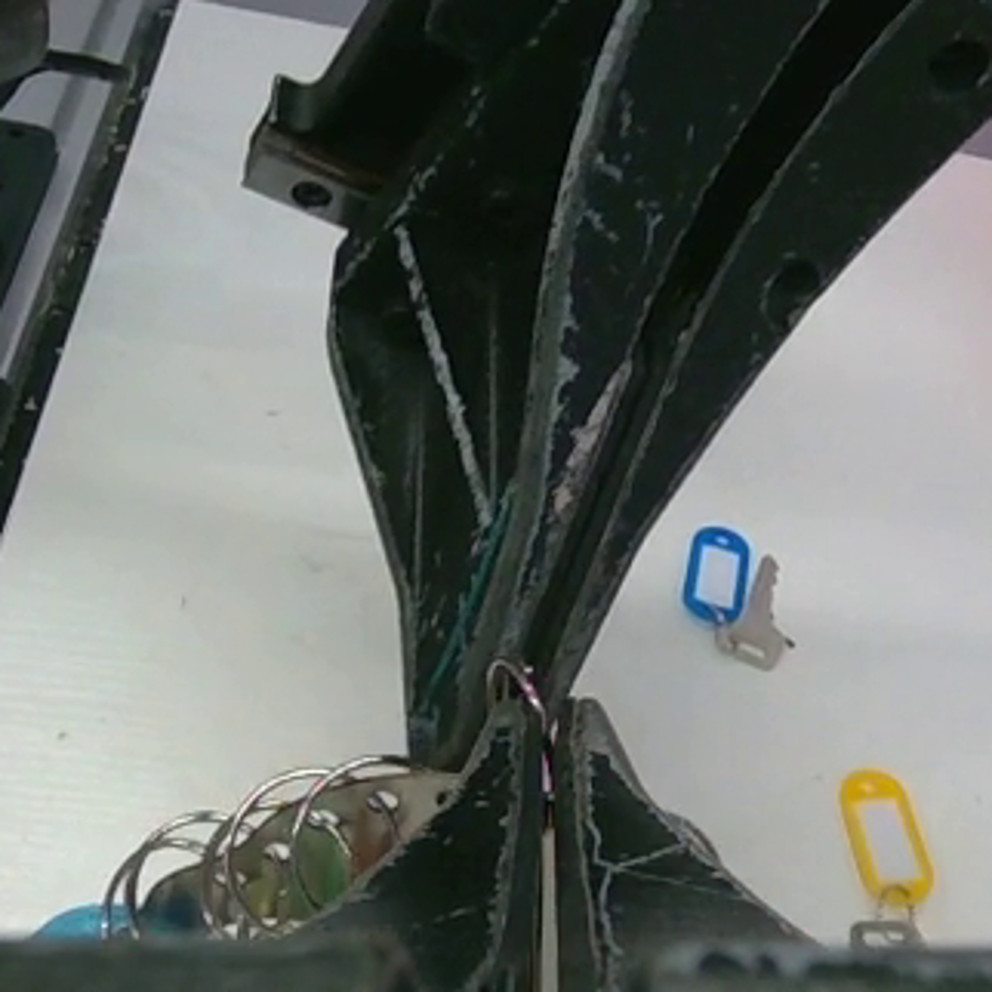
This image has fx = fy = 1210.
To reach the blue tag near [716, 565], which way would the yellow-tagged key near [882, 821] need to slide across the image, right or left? Left.
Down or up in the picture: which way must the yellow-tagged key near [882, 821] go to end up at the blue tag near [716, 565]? Up.
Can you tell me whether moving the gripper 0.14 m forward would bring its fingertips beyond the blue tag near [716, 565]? No.
